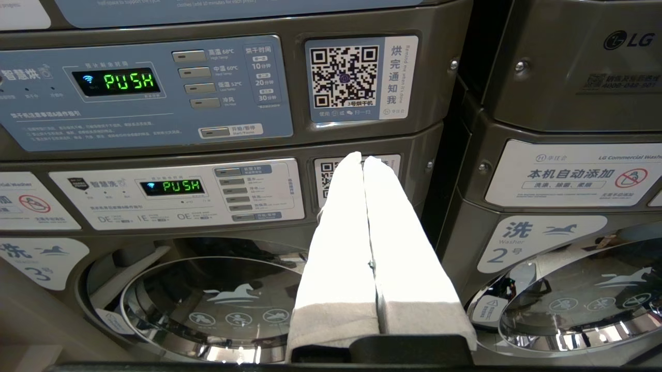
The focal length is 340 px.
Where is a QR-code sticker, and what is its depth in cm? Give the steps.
Position in the image: (343, 65)
Edges: (311, 78), (377, 75)
Size in pixels = √((377 − 311)² + (78 − 75)²) = 66 px
Actual size ≈ 6.1 cm
Distance from the camera = focal length × actual size / size in pixels = 340 × 6.1 / 66 = 31.4 cm
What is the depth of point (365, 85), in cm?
32.2
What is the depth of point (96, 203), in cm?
41.0
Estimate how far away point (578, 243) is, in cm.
51.8
